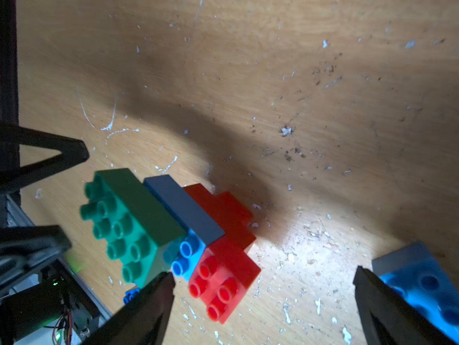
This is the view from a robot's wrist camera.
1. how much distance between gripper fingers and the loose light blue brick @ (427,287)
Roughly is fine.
0.08m
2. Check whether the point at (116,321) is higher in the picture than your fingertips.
no
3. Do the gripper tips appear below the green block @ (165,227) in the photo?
yes
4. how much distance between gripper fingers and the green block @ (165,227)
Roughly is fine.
0.06m
